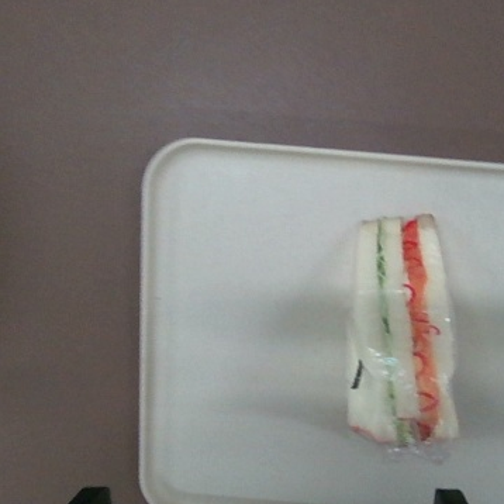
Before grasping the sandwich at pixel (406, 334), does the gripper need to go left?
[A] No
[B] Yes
A

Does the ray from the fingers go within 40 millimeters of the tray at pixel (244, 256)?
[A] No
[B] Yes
A

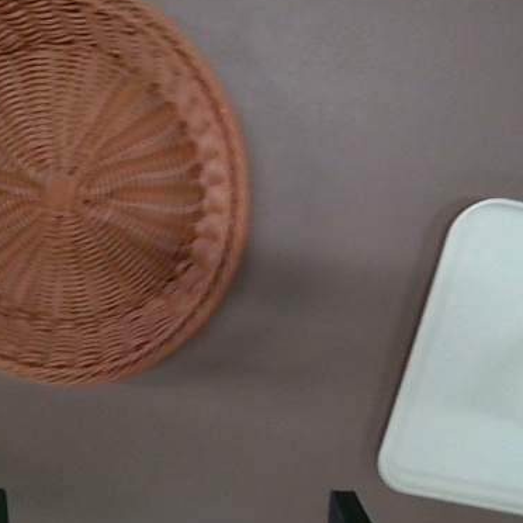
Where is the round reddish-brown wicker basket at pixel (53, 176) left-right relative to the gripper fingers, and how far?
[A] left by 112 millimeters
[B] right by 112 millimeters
A

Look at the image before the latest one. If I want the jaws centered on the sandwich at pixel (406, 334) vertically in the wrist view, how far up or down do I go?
up by 17 millimeters

